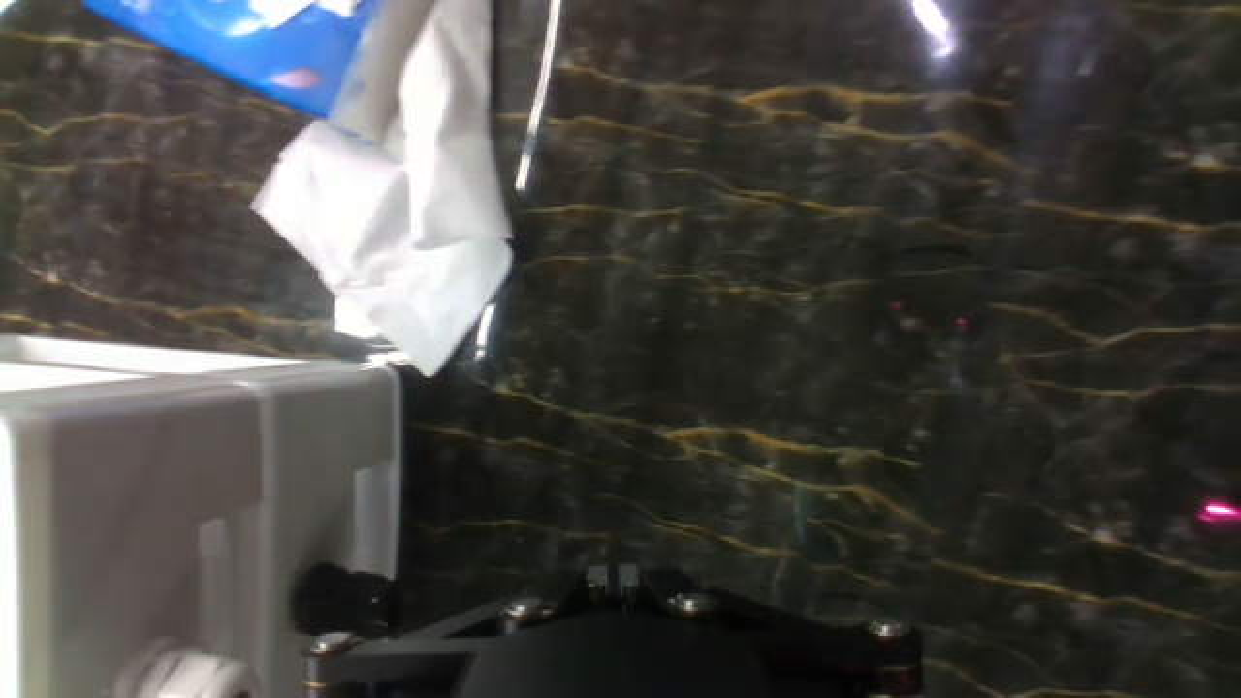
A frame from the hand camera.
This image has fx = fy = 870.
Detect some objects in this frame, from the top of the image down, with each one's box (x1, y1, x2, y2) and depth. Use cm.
1. white tissue: [254, 0, 512, 376]; 36.5 cm
2. blue plastic package: [85, 0, 430, 140]; 36.8 cm
3. white plastic container: [0, 335, 401, 698]; 26.5 cm

